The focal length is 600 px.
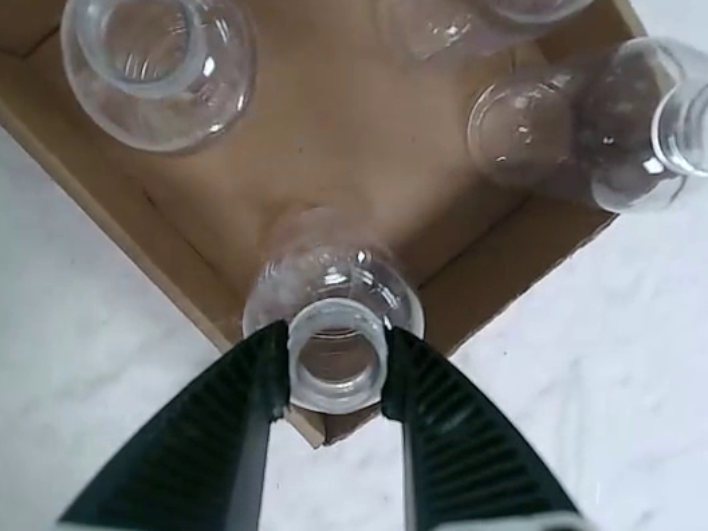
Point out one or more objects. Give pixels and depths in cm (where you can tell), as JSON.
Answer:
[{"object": "box", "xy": [86, 165], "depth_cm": 19.2}, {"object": "clear bottle", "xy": [333, 292]}]

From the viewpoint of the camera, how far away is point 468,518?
84 mm

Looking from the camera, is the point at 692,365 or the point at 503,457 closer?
the point at 503,457

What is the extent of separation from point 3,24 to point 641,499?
0.313 meters

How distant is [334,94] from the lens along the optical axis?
0.231 metres

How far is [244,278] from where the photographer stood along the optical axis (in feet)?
0.774

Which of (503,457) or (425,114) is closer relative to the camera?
(503,457)

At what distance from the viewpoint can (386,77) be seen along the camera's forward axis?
233 millimetres

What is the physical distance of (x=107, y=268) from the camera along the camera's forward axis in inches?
9.03

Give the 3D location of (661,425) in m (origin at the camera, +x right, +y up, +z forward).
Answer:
(0.141, -0.074, 0.274)

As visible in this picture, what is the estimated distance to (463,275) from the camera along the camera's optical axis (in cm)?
23.3

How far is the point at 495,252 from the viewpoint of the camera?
9.12 inches

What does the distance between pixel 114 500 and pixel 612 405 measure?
238 mm

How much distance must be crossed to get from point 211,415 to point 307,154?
143 millimetres

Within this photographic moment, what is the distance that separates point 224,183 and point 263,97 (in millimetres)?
35

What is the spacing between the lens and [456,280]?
0.767 feet

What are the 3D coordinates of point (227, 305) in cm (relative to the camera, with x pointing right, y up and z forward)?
(-4.6, -1.4, 21.8)

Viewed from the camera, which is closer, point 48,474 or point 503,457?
point 503,457
